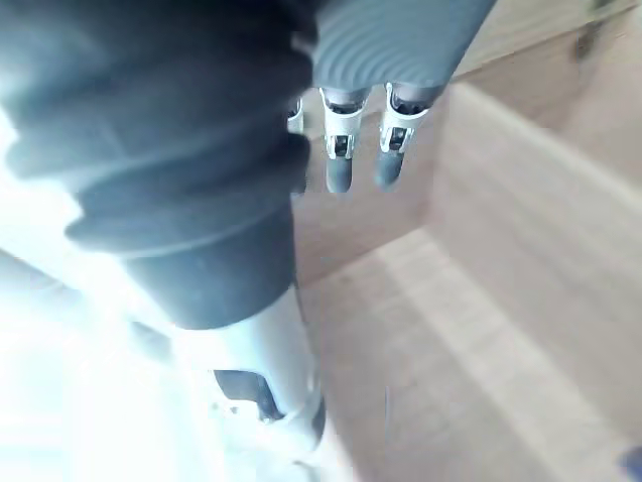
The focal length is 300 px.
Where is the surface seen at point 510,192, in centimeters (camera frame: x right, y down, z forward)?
(25.8, -6.6, 42.9)

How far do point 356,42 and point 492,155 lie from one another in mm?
420

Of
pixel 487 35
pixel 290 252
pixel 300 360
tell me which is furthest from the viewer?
pixel 487 35

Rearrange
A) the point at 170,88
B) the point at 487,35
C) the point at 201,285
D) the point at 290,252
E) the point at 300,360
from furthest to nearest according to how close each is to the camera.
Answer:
the point at 487,35 → the point at 300,360 → the point at 290,252 → the point at 201,285 → the point at 170,88

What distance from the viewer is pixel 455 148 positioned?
47.9 centimetres

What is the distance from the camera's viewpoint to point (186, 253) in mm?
55

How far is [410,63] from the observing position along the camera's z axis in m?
0.09

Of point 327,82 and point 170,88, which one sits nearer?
point 170,88

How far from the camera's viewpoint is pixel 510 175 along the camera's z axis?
41.7cm

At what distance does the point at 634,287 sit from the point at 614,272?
2.3 cm

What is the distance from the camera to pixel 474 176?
473mm

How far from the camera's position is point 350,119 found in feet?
0.47

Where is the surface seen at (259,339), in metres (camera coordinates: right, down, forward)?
(-0.018, 0.029, 0.088)

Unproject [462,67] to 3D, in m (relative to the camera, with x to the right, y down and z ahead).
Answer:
(0.208, -0.257, 0.469)

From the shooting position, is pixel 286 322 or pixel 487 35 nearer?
pixel 286 322

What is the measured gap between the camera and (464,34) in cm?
8.3

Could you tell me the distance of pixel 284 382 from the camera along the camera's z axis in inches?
4.08

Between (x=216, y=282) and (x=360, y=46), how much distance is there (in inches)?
2.65

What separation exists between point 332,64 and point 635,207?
38.0 cm

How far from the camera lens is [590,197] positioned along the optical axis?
33.9 cm

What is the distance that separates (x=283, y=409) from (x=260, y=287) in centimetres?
6.1

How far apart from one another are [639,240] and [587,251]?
59 millimetres

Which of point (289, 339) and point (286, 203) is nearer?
point (286, 203)
